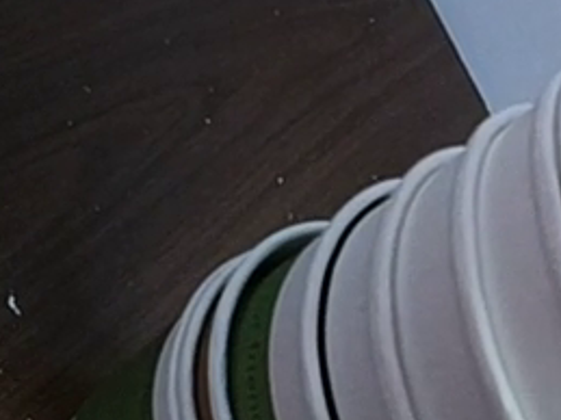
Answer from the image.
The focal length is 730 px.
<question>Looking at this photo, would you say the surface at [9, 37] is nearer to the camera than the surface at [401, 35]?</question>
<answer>yes</answer>
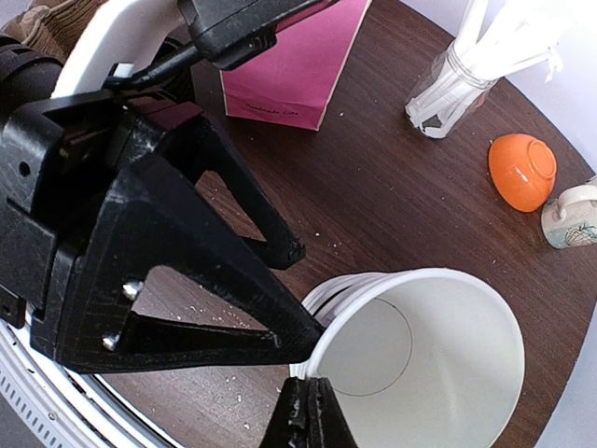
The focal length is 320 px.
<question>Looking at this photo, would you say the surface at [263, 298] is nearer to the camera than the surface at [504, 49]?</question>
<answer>yes</answer>
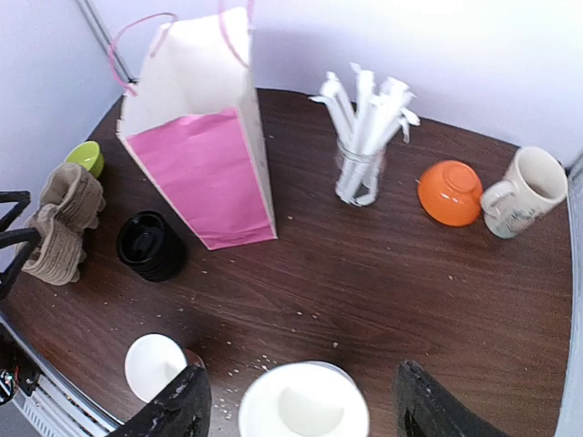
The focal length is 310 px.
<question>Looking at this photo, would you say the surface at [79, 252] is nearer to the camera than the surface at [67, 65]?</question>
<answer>yes</answer>
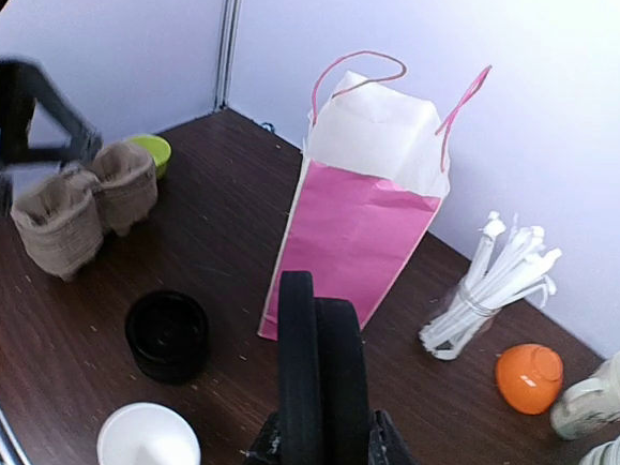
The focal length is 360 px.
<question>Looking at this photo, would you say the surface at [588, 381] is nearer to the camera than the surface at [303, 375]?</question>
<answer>no</answer>
